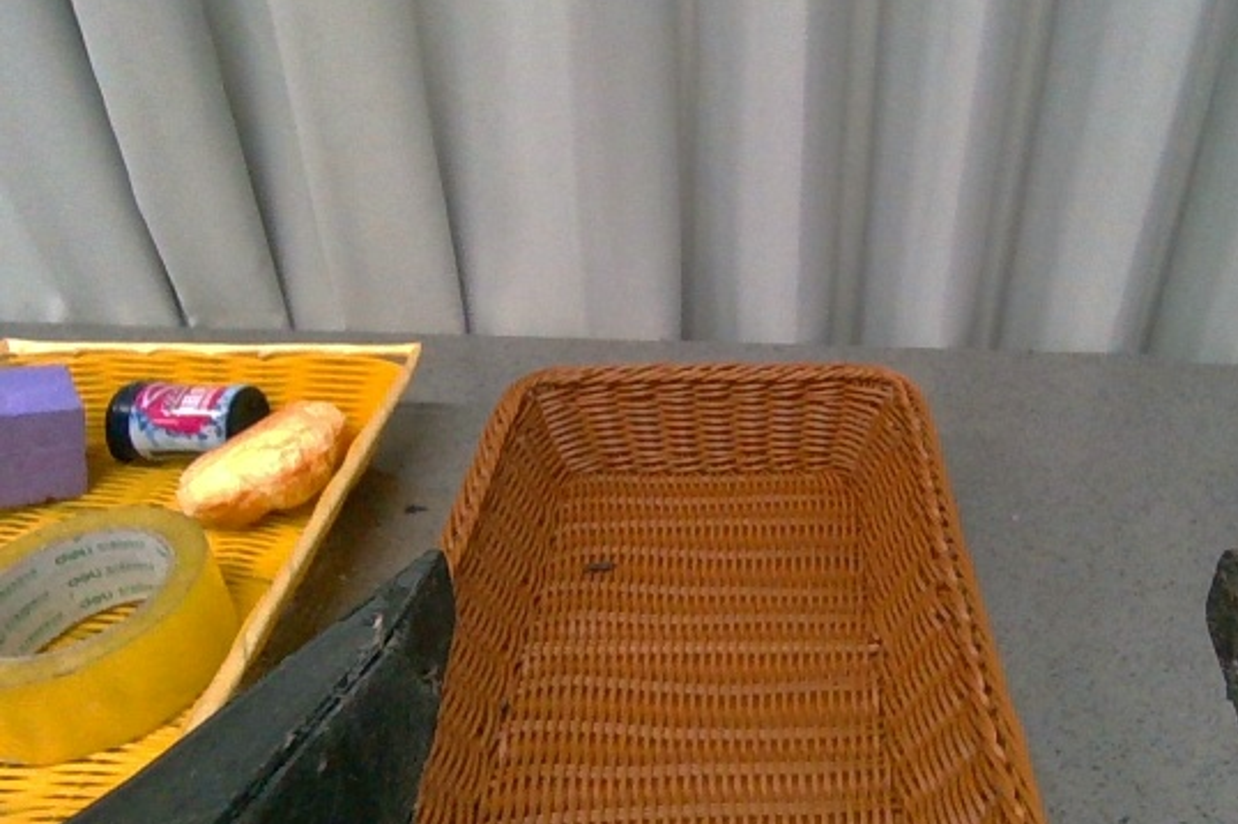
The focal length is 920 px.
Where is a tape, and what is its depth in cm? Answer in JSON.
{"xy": [88, 696], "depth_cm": 36.8}
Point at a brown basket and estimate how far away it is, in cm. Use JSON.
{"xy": [728, 696], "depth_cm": 40.7}
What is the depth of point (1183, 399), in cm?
66.1
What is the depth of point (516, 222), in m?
0.685
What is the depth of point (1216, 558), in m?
0.509
